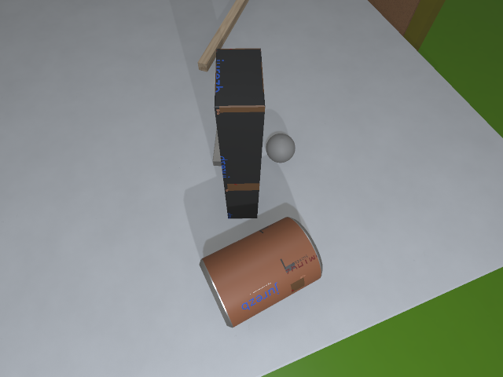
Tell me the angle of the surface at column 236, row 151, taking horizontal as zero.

about 90°

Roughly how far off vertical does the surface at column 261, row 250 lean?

about 79°

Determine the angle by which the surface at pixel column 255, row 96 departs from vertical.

about 90°

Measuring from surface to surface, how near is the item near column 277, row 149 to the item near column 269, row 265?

about 3.8in

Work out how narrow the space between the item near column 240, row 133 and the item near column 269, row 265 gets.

about 1.2in

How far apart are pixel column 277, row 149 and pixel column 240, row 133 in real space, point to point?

about 6.5in

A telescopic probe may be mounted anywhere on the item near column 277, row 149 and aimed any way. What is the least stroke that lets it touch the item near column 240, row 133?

about 1.0in

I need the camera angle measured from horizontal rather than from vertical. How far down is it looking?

about 60°

